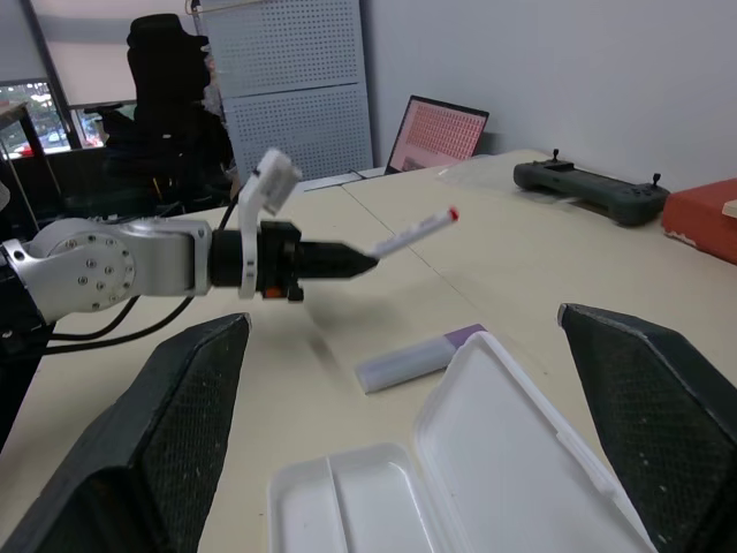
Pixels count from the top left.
Q: Please report the distance between the lens and the point at (416, 181).
Options: 31 inches | 58 inches
A: 31 inches
Q: Which is further off, the point at (481, 287) or the point at (295, 364)?
Options: the point at (295, 364) | the point at (481, 287)
A: the point at (481, 287)
Q: Who's closer to the camera, the point at (256, 486) or the point at (478, 516)?
Options: the point at (478, 516) | the point at (256, 486)
A: the point at (478, 516)
